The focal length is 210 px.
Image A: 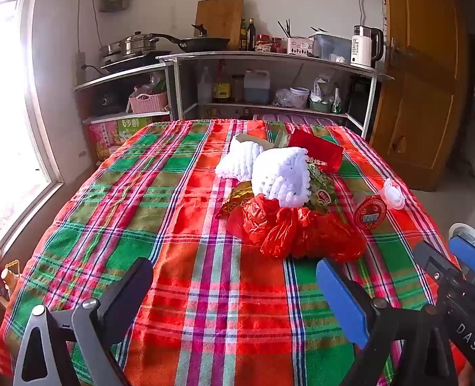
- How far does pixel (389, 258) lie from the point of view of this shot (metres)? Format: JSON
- {"value_m": 0.184}
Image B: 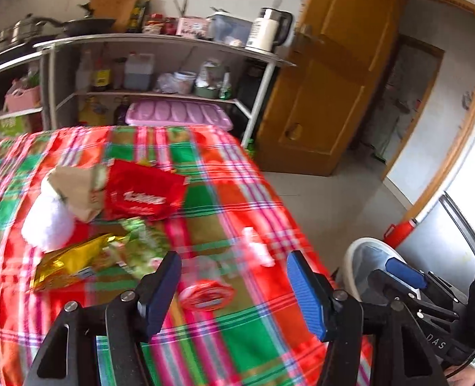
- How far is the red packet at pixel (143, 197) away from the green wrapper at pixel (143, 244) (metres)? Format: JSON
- {"value_m": 0.082}
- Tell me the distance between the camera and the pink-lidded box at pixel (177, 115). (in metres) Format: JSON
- {"value_m": 0.961}
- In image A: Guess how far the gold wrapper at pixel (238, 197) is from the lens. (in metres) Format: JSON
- {"value_m": 0.229}
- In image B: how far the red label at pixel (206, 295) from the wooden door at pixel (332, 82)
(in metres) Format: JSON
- {"value_m": 1.341}
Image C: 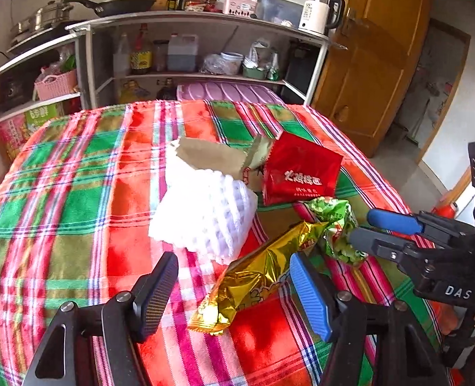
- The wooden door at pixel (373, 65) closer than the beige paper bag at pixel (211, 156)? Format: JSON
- {"value": false}
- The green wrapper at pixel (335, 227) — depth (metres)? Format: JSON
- {"value_m": 0.140}
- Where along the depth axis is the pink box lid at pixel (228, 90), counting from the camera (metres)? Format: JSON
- {"value_m": 0.990}
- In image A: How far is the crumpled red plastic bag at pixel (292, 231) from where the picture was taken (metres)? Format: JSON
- {"value_m": 0.173}
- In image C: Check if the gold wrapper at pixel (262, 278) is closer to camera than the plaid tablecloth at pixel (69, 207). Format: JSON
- {"value": true}
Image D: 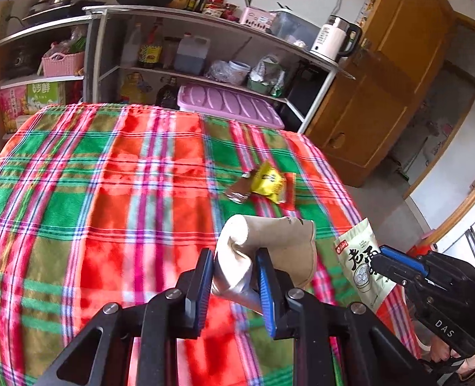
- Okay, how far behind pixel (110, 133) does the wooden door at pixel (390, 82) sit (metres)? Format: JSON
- {"value_m": 0.628}
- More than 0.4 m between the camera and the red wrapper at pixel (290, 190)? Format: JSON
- {"value": false}
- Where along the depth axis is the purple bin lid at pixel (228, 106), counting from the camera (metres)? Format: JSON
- {"value_m": 0.944}
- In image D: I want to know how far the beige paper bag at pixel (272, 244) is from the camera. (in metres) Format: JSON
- {"value_m": 0.117}
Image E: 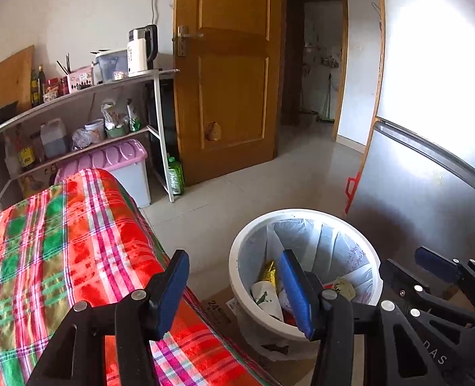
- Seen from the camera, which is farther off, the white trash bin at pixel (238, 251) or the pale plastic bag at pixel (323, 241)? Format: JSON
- {"value": "pale plastic bag"}
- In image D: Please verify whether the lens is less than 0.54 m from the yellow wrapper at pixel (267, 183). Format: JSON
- {"value": true}
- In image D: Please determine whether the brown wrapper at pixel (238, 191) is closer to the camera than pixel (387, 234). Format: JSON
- {"value": true}
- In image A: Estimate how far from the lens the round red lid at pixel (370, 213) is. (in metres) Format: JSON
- {"value_m": 0.209}
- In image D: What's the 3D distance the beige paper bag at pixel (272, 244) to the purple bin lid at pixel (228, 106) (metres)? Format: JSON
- {"value_m": 0.944}
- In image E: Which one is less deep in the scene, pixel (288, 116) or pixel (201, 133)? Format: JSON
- {"value": "pixel (201, 133)"}
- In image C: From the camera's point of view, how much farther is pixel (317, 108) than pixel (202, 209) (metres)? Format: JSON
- {"value_m": 0.955}
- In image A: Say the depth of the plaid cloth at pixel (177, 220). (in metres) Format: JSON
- {"value_m": 0.236}
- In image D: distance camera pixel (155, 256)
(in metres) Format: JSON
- {"value_m": 0.157}
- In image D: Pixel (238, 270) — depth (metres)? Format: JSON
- {"value_m": 0.093}
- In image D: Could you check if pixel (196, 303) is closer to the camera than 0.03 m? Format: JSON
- {"value": false}
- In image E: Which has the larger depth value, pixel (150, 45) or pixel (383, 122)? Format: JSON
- {"value": "pixel (150, 45)"}
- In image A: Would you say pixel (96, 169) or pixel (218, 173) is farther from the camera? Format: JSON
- {"value": "pixel (96, 169)"}
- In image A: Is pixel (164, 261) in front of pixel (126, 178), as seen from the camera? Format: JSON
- {"value": true}
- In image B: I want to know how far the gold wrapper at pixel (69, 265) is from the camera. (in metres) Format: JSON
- {"value_m": 0.129}
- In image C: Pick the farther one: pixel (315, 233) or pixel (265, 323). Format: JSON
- {"value": "pixel (315, 233)"}
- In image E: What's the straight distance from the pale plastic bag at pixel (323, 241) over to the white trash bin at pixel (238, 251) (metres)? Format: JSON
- {"value_m": 0.188}
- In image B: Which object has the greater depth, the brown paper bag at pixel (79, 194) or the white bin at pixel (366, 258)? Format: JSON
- {"value": "white bin"}
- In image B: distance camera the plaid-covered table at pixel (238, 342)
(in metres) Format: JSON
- {"value_m": 0.148}
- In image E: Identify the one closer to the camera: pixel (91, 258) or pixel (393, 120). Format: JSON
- {"value": "pixel (91, 258)"}
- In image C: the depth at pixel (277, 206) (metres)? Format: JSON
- {"value_m": 0.201}
